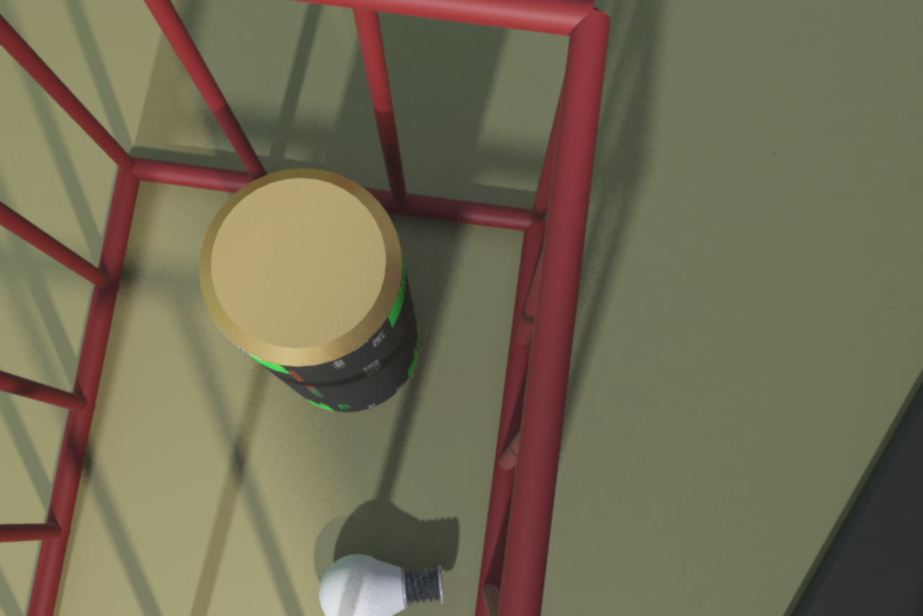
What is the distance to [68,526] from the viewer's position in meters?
0.39

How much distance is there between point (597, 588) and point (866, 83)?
22.5cm

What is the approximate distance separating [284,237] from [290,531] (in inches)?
6.11

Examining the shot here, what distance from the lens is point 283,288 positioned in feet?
0.91

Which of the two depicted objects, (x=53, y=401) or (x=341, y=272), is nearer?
(x=341, y=272)

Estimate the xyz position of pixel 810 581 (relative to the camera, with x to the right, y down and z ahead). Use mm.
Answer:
(126, 99, 390)

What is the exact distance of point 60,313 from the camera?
1.348 feet

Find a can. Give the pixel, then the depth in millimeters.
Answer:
(313, 287), 276 millimeters

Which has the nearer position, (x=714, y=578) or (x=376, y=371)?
(x=376, y=371)

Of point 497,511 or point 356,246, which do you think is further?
point 497,511

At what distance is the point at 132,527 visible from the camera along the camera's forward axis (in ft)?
1.30

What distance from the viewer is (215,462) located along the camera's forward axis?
0.40 meters

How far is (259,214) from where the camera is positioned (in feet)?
0.92

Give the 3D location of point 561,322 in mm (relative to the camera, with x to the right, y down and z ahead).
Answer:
(21, 3, 227)

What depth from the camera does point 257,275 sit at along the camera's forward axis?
0.28 meters

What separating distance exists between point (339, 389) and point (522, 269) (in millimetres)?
104

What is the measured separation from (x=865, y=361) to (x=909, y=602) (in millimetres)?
88

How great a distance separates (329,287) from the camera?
0.906 feet
